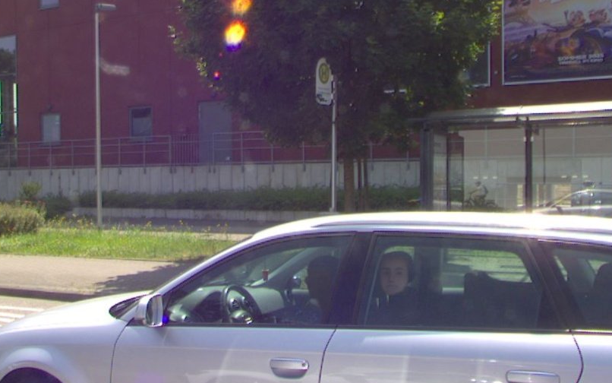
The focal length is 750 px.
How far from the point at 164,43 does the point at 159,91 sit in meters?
1.81

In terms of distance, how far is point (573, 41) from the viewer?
78.0ft

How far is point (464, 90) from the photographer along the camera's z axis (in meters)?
13.5

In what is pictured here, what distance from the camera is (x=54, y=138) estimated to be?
104 feet

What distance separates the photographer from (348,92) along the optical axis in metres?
13.7

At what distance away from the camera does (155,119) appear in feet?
96.7

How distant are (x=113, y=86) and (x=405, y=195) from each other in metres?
13.9

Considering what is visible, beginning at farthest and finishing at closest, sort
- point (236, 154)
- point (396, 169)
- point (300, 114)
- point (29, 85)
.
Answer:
point (29, 85) > point (236, 154) > point (396, 169) > point (300, 114)

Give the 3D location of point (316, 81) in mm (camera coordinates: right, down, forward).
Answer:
(142, -1946, 13977)

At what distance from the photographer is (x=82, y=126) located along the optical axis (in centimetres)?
3092

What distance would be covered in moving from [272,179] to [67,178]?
9.17 m

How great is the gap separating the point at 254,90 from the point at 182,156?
16.0 m

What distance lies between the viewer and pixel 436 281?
4335 millimetres

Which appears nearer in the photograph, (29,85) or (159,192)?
(159,192)

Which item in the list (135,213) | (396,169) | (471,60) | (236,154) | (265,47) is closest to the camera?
(265,47)

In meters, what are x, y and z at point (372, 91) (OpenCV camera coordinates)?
(1.14, -1.72, 13.74)

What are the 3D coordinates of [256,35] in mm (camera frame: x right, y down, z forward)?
(-840, -2467, 12297)

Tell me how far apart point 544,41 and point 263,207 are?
9.83 metres

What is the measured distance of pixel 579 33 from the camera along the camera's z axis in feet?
77.9

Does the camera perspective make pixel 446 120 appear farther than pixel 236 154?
No

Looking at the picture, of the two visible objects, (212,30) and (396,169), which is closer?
(212,30)

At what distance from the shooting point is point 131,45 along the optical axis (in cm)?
2985

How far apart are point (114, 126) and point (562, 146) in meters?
16.8
